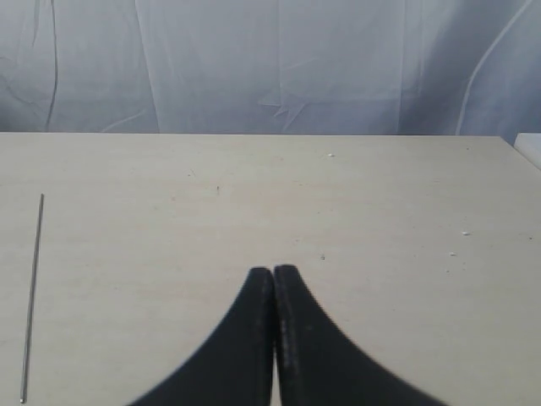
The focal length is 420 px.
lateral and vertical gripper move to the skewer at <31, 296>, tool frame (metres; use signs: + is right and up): (-0.220, -0.159)
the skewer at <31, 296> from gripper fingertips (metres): 0.358
